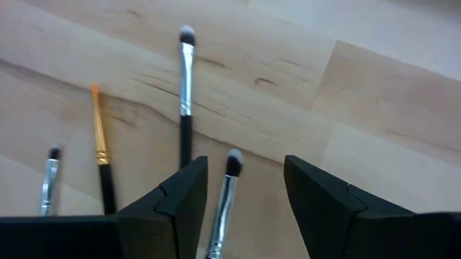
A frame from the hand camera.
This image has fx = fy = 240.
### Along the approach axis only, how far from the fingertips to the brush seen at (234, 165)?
About 12 millimeters

